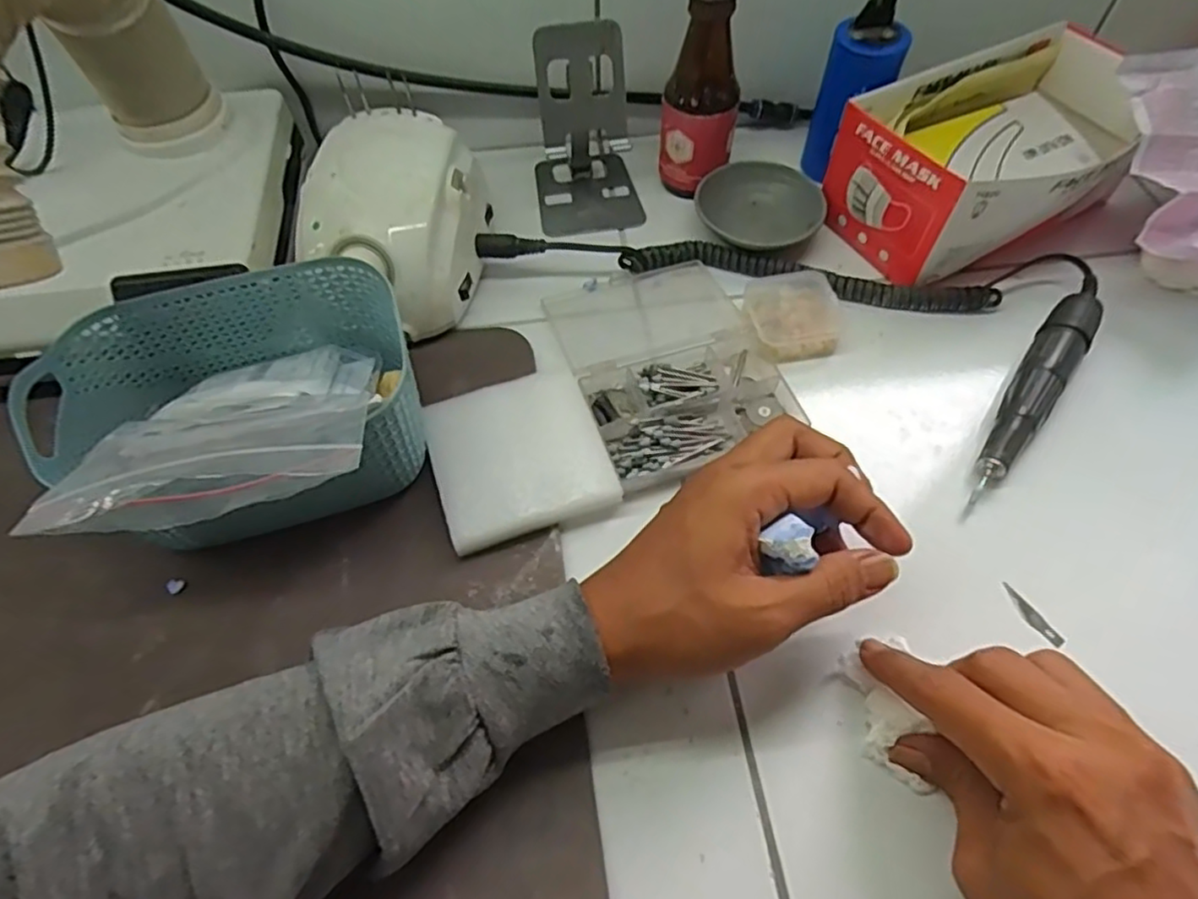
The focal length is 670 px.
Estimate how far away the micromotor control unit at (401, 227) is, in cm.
43.7
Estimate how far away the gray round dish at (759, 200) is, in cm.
48.2
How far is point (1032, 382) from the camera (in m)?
0.389
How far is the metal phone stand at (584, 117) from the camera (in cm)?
47.9
